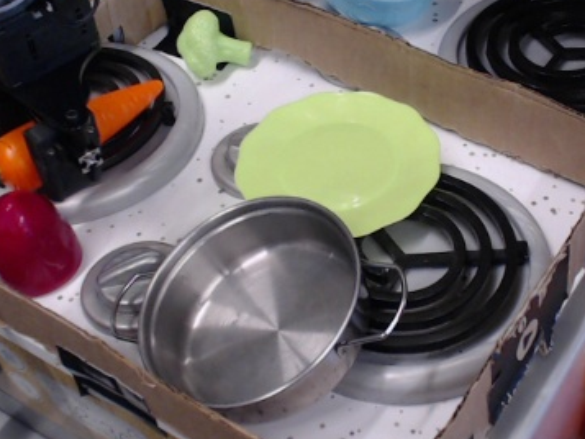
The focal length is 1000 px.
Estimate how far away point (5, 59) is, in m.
0.41
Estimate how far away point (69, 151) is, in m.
0.43
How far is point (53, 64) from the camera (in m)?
0.43
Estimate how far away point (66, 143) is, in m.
0.43
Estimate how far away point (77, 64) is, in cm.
43.8
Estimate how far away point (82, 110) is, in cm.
42.1
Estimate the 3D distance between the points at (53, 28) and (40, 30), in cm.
0.6
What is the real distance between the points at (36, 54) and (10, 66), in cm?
1.2
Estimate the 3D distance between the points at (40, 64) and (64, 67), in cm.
1.2
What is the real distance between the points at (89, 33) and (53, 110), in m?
0.04
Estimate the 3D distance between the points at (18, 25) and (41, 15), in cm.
1.0
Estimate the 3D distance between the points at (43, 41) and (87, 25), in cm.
2.1
